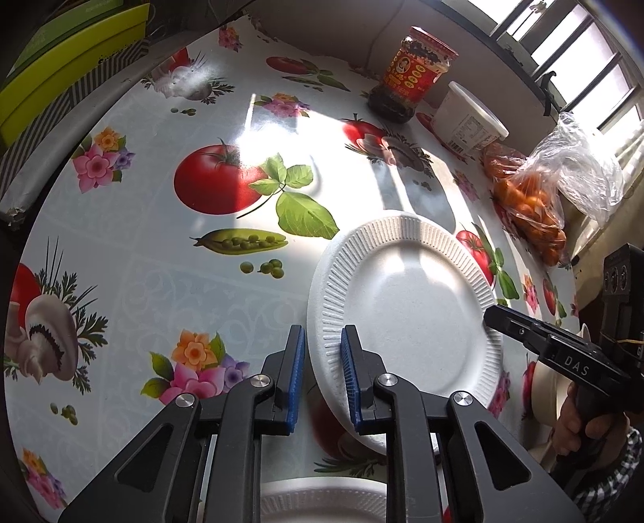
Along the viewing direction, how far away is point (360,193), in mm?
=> about 192 millimeters
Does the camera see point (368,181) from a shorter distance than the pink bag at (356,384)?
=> no pink bag in this image
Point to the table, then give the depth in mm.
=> (133,281), 111 millimeters
